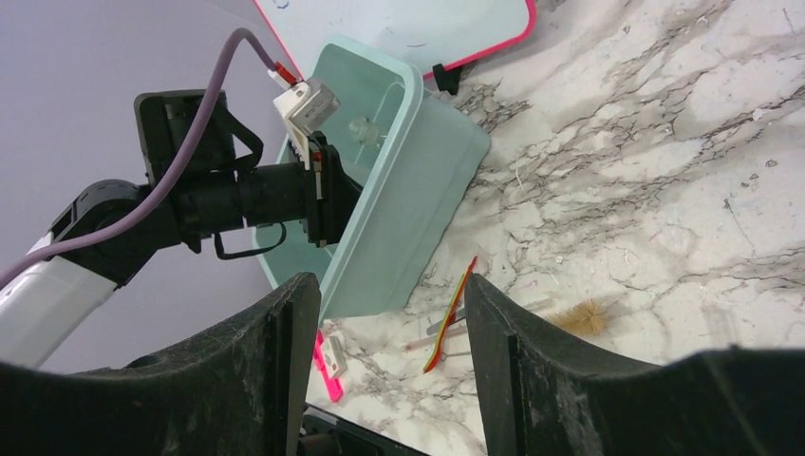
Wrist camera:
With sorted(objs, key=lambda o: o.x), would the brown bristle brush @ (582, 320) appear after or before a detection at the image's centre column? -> after
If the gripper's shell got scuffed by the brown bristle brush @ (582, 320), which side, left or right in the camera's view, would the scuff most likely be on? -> right
